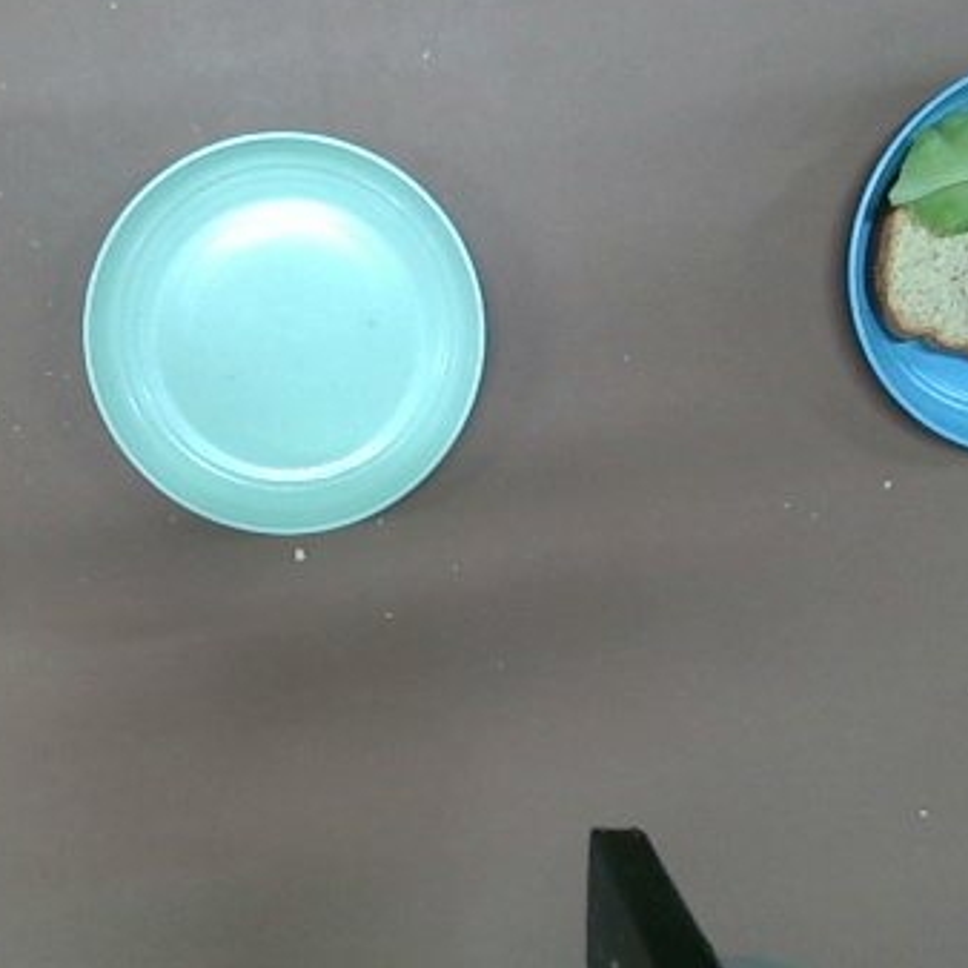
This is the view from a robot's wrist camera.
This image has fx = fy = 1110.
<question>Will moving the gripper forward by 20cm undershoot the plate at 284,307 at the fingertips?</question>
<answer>Yes.</answer>
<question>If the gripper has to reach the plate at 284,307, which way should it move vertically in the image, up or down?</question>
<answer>up</answer>
